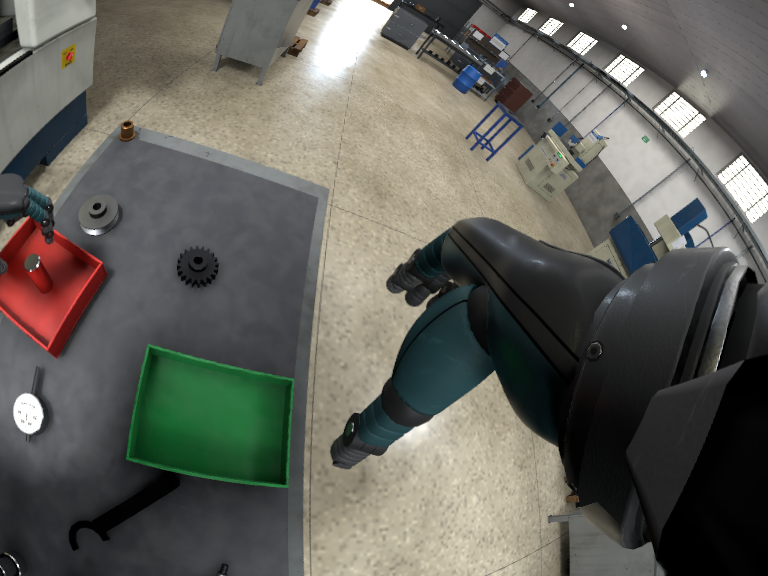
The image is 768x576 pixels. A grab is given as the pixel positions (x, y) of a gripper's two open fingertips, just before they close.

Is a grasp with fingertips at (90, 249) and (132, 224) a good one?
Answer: No

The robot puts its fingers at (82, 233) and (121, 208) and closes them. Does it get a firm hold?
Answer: Yes

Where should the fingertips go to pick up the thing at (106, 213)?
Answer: [[77, 223], [120, 208]]

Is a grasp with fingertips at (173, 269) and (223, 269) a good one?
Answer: Yes

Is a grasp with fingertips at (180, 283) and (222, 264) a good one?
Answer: Yes

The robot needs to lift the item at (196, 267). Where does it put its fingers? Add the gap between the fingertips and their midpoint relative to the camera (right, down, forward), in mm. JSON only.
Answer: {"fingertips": [[172, 266], [223, 269]], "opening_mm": 90, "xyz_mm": [-310, -33, 465]}

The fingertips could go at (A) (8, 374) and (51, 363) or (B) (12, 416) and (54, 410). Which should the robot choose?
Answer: B

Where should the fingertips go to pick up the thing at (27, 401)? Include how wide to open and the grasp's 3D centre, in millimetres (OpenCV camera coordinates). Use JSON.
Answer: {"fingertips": [[11, 414], [56, 409]], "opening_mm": 88, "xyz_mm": [-479, 170, 211]}

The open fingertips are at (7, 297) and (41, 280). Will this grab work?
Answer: No

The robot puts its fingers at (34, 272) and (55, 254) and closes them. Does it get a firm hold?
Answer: No

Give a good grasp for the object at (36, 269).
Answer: [[27, 284], [50, 263]]

